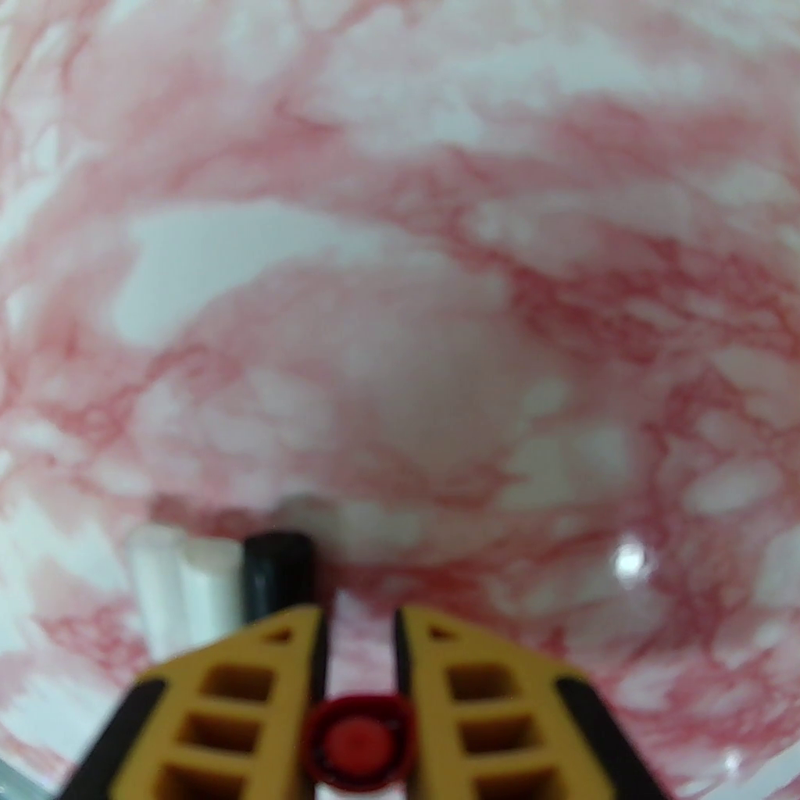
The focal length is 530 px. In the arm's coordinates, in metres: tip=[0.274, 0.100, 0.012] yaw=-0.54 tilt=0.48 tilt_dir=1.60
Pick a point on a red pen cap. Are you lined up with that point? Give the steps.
Red pen cap: pixel (360, 738)
Going straight down, the gripper lands at: (391, 603)
Offset right in the image ≈ 0.007 m, ignoring height (the point only appears left of the landing spot because of the viewpoint)
Offset up in the image ≈ 0.004 m
Image right, in the arm's axes = (cos(yaw), sin(yaw)) = (cos(-0.54), sin(-0.54)) = (0.858, -0.514)
Image up, in the arm's axes = (-sin(yaw), cos(yaw)) = (0.514, 0.858)
Move = offset right × image right + offset up × image up = 0.007 × (0.858, -0.514) + 0.004 × (0.514, 0.858) = (0.008, 0.000) m
Target = tip + move = (0.274, 0.100) + (0.008, 0.000) = (0.282, 0.100) m
Length of the move = √(0.008² + 0.000²) = 0.008 m
Lined up (within 0.02 m)? 0.008 < 0.02, so yes
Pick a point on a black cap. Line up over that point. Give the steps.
Black cap: pixel (276, 566)
Going straight down, the gripper lands at: (391, 603)
Offset right in the image ≈ -0.020 m
Offset up in the image ≈ 0.011 m
Image right, in the arm's axes = (cos(yaw), sin(yaw)) = (cos(-0.54), sin(-0.54)) = (0.858, -0.514)
Image up, in the arm's axes = (-sin(yaw), cos(yaw)) = (0.514, 0.858)
Move = offset right × image right + offset up × image up = -0.020 × (0.858, -0.514) + 0.011 × (0.514, 0.858) = (-0.012, 0.020) m
Target = tip + move = (0.274, 0.100) + (-0.012, 0.020) = (0.262, 0.120) m
Length of the move = √((-0.012)² + 0.020²) = 0.023 m
Lined up before moving (within 0.02 m)? 0.023 ≥ 0.02, so no
